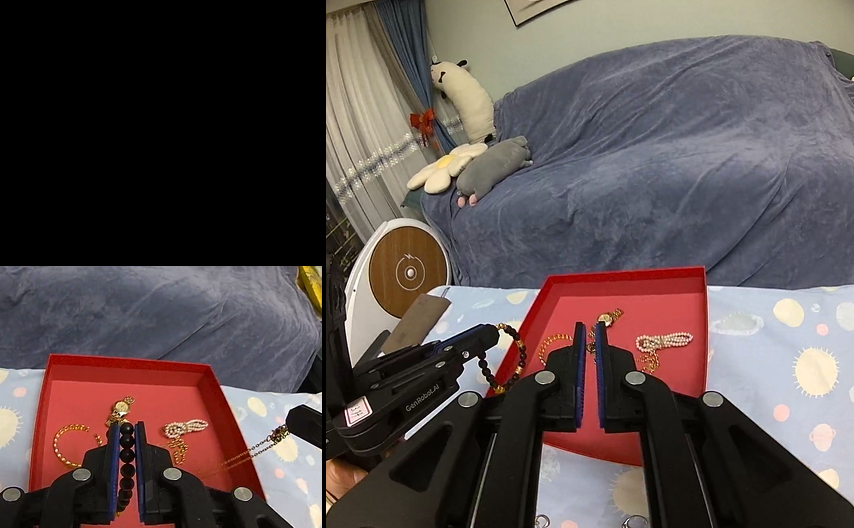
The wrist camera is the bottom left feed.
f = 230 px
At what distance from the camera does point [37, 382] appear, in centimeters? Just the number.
28.8
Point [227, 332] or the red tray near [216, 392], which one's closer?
red tray near [216, 392]
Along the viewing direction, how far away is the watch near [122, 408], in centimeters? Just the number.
29.6
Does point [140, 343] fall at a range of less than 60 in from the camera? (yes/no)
yes
